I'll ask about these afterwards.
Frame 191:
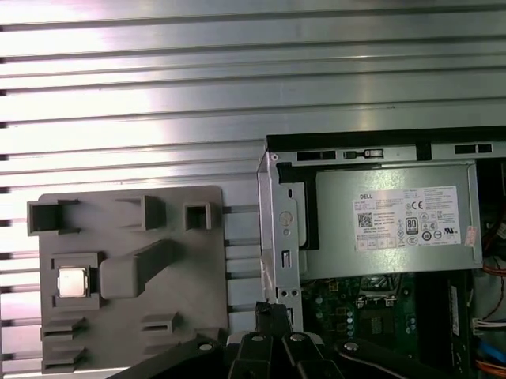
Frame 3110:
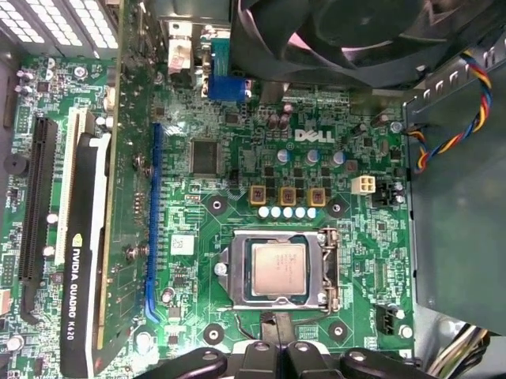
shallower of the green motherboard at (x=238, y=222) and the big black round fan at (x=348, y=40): big black round fan
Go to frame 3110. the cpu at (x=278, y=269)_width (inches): 1.3
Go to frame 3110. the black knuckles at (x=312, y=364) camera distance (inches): 3.6
